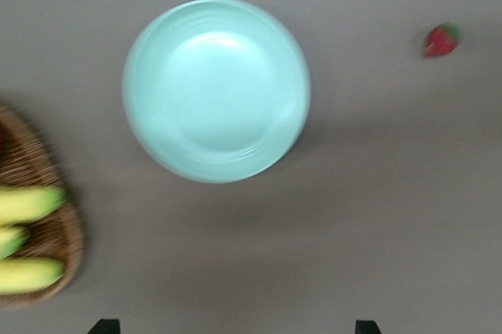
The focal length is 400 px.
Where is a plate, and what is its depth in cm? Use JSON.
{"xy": [216, 85], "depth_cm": 45.3}
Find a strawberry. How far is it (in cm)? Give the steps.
Location: (443, 39)
Edges: (442, 25), (442, 55)
Span in pixels = 55 - 25 = 30 px
Physical span ≈ 3.3 cm
Distance from the camera = focal length * physical span / span in pixels = 400 * 3.3 / 30 = 44.0 cm
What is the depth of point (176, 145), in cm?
46.4
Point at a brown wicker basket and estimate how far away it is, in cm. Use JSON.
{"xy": [26, 163], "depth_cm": 47.3}
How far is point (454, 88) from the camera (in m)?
0.46
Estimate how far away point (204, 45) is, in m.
0.44
